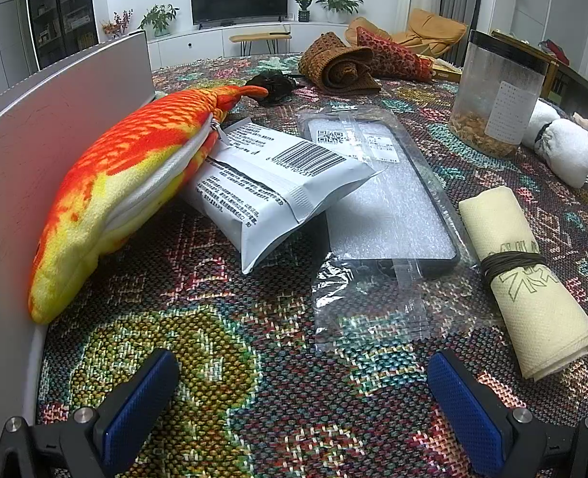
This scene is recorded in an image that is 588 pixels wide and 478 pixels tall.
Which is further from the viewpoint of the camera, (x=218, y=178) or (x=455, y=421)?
(x=218, y=178)

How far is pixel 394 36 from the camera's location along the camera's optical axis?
5.668 feet

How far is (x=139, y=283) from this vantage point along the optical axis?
13.1 centimetres

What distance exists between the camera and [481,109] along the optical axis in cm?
21.2

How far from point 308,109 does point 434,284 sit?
21.3cm

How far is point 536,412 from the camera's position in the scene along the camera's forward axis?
81 millimetres

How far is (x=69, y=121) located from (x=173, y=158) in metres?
0.102

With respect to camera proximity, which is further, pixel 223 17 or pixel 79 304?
pixel 223 17

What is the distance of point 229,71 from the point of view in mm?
395

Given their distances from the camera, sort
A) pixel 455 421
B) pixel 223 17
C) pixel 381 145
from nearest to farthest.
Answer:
pixel 455 421, pixel 381 145, pixel 223 17

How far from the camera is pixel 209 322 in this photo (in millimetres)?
118

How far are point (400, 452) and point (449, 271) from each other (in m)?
0.093

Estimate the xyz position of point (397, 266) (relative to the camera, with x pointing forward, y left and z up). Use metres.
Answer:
(0.129, -0.048, -0.012)

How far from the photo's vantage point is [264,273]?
13.6 cm

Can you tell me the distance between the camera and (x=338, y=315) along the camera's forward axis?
0.120m

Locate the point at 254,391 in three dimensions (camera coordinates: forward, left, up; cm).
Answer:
(9.8, 1.5, -5.6)

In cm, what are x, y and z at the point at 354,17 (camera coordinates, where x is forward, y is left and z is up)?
(214.4, -53.6, 208.2)

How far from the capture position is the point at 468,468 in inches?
2.77

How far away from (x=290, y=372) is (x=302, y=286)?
0.133ft

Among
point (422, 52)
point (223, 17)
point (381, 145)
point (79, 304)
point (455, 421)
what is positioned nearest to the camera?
point (455, 421)

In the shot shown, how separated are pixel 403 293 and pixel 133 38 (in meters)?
0.351

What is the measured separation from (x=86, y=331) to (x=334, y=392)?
117 millimetres
